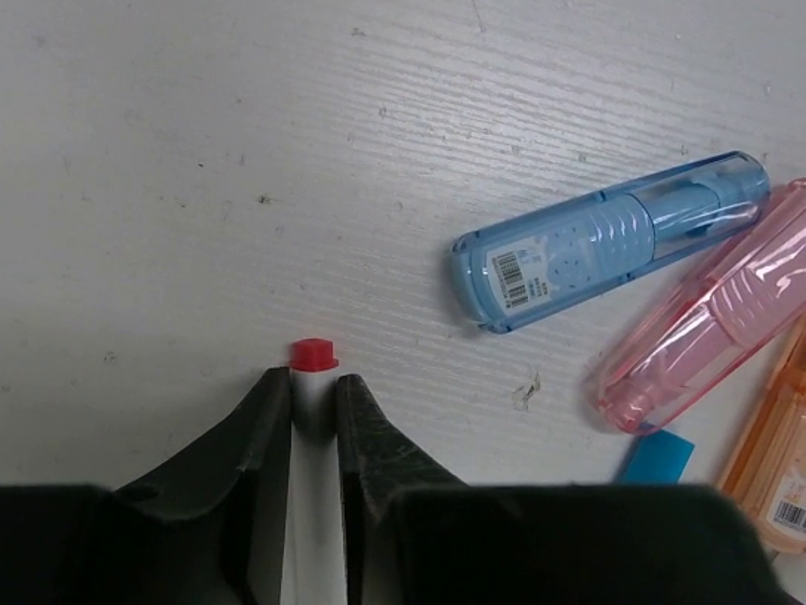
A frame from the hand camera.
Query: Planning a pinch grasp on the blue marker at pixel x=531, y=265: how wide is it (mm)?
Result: 24 mm or so.
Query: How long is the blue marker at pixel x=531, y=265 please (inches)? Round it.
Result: I'd put the blue marker at pixel x=531, y=265 at 3 in.
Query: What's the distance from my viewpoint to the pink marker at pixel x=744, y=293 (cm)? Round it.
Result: The depth is 15 cm.
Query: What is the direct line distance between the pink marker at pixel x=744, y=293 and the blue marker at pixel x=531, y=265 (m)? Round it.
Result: Roughly 0.06 m in a straight line.
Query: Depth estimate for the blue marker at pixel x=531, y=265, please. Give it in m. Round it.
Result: Approximately 0.14 m.
